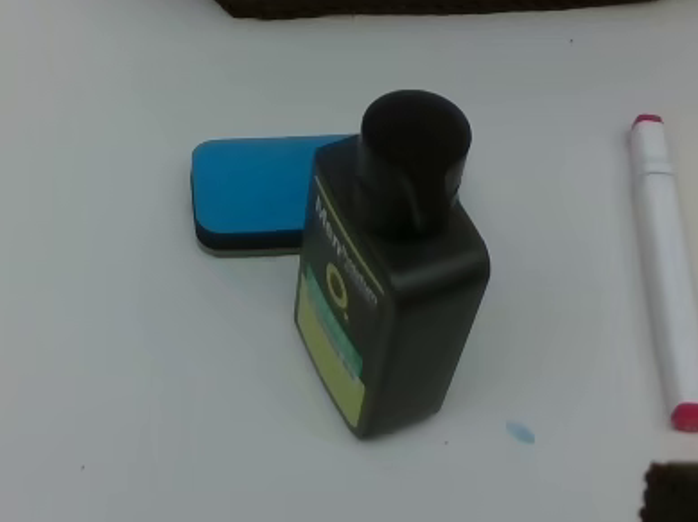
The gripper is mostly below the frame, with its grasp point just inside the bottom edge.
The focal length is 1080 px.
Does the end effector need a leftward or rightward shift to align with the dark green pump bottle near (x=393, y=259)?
right
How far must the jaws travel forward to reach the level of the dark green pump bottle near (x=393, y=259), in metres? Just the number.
0.194
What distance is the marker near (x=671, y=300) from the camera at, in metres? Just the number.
0.428
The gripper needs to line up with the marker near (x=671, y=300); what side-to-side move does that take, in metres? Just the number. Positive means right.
0.160
